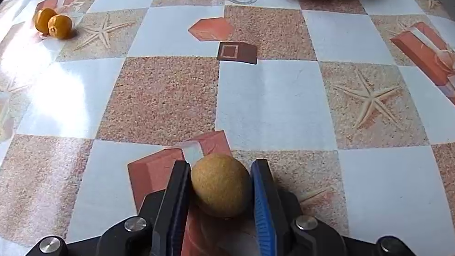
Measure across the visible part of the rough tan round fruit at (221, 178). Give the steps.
Physical span ~ 2.6 cm
Opposite edges: (221, 154), (221, 217)
Apparent span = 217 - 154 = 63 px
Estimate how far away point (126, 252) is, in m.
0.07
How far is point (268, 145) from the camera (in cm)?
14.0
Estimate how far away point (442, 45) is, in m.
0.18
